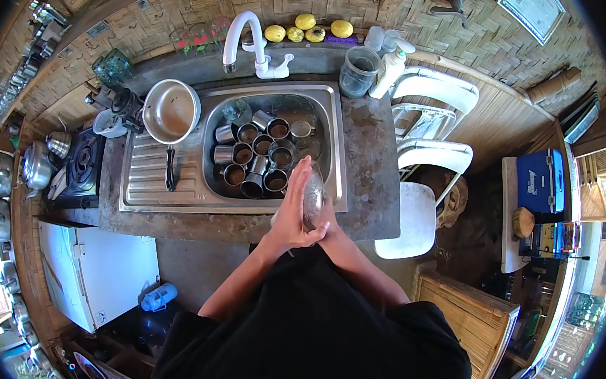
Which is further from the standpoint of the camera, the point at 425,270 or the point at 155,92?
the point at 425,270

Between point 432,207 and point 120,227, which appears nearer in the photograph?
point 120,227

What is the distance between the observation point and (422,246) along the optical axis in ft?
3.209

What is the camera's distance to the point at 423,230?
0.988 metres

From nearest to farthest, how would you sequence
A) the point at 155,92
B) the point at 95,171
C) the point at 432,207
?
the point at 155,92, the point at 95,171, the point at 432,207

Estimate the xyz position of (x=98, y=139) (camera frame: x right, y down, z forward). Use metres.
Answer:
(-0.827, -0.210, 0.580)

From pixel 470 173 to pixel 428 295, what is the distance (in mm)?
853

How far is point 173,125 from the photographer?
0.592 metres

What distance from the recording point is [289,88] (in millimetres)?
615

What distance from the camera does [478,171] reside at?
114.5 cm

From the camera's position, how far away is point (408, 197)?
103.6 cm

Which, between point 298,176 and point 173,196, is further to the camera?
point 173,196

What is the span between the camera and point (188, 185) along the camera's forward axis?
0.577 m

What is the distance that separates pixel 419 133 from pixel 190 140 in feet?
2.941

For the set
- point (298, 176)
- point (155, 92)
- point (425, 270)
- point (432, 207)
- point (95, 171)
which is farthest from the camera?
point (425, 270)

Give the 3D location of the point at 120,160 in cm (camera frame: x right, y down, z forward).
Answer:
(-64.7, -10.5, 57.3)

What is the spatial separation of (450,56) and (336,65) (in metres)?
0.424

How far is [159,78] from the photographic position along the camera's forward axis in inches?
20.89

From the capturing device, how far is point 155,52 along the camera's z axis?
47.3cm

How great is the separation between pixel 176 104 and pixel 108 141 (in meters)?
0.363

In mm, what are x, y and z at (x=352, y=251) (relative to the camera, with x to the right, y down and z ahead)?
(95, 116, 394)

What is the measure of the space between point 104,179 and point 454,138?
5.390 ft

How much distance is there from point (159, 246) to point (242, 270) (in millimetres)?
1338
